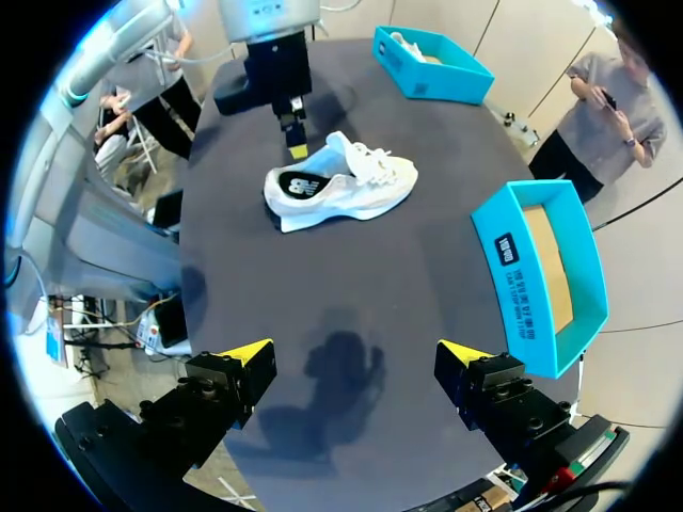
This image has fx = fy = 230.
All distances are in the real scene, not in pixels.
Based on this photo, what's the distance between the point at (x=438, y=105) and the point at (x=221, y=324)?
Answer: Around 809 mm, point to point.
From the point at (x=413, y=323), how far is the point at (x=298, y=321)?
Answer: Around 206 mm.
What is the distance between the point at (x=416, y=111) and the point at (x=217, y=162), measured point to point?
Answer: Close to 553 mm.
Estimate the distance from the camera to the point at (x=217, y=162).
Answer: The point at (x=217, y=162) sits about 440 mm away.
